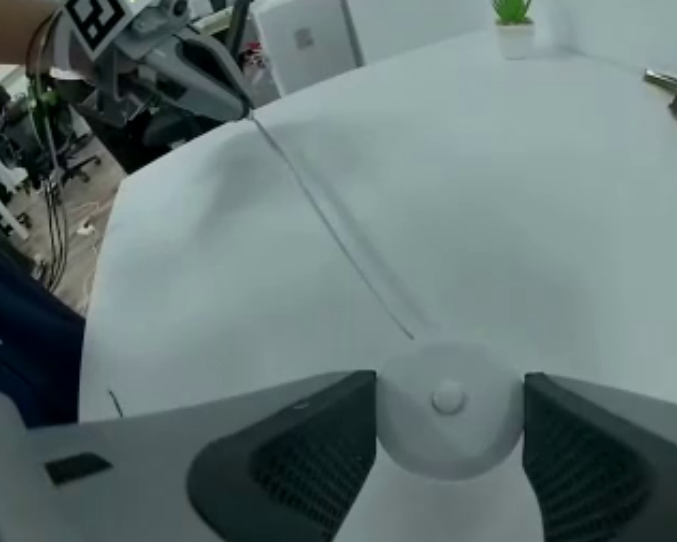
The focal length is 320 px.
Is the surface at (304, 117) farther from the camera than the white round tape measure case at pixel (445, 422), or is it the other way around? the surface at (304, 117)
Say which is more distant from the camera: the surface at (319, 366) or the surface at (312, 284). the surface at (312, 284)
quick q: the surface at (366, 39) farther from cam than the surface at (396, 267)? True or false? true
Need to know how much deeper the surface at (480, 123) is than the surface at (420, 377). 14.8cm
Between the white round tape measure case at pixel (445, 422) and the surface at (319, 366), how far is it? 8.6cm
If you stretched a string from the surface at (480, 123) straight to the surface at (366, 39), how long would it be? 92.4cm
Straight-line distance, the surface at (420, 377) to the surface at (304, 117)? 34.4cm
